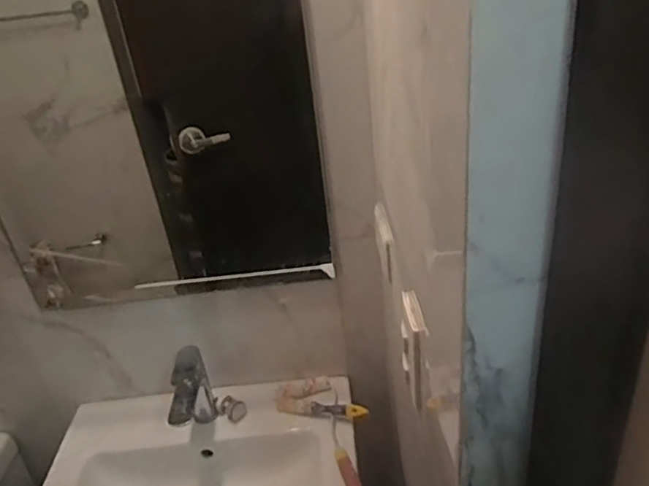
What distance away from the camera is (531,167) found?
31.9 centimetres

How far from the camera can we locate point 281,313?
1090mm

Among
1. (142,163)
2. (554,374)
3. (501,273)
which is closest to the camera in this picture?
(501,273)

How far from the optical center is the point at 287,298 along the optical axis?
107.4 centimetres

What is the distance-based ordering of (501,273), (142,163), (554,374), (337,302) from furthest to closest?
(142,163) > (337,302) > (554,374) > (501,273)

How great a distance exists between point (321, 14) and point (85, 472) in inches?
34.65

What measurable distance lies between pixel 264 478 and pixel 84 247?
1758 millimetres

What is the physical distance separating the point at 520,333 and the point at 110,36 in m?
2.116

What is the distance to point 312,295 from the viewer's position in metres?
1.072

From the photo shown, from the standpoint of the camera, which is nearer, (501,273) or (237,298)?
(501,273)

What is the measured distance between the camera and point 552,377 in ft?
1.290

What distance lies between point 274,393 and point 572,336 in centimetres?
82.7

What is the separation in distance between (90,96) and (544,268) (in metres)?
2.178

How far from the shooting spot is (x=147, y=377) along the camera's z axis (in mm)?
1175

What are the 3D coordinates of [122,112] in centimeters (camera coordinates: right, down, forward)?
(-79.9, -51.9, 224.9)

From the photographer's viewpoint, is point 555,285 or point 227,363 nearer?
point 555,285

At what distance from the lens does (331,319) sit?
3.590 ft

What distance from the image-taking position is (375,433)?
3.822ft

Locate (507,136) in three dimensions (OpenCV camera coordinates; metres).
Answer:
(0.100, -0.058, 0.310)

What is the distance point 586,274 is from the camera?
1.132 ft

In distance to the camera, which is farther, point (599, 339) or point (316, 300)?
point (316, 300)

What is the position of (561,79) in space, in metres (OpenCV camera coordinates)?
(0.122, -0.084, 0.293)

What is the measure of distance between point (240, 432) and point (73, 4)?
1653 millimetres
